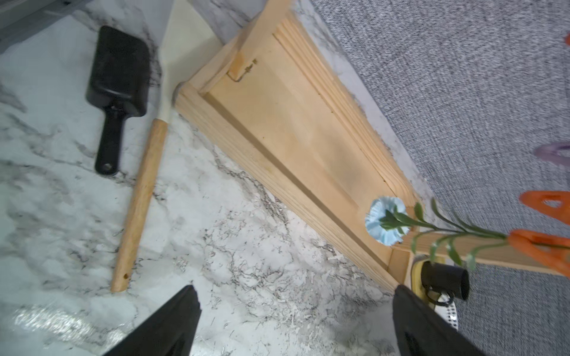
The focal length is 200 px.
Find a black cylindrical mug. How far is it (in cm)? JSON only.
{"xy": [444, 278], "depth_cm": 54.0}
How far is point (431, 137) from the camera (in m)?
0.587
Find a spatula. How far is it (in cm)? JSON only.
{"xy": [191, 45], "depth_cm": 25.1}
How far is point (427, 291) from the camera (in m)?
0.565
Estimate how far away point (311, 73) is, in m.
0.379
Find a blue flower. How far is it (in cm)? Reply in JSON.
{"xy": [386, 203], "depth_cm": 28.9}
